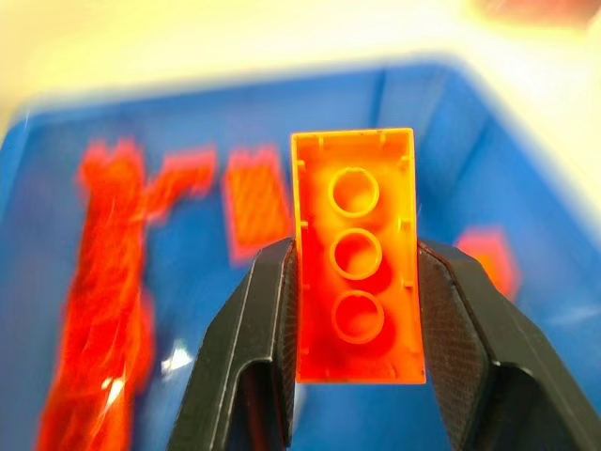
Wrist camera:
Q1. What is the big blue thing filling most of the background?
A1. It looks like a blue plastic tray or bin with raised sides.

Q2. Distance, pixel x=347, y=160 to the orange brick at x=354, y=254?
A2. 2.6 cm

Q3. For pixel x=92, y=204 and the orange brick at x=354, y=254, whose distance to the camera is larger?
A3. pixel x=92, y=204

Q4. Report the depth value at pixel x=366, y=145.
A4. 10.0 cm

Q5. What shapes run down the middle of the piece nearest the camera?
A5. Three round rings in a row

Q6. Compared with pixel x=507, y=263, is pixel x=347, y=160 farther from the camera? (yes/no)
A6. no

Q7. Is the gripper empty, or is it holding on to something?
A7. It's holding something between its two fingers.

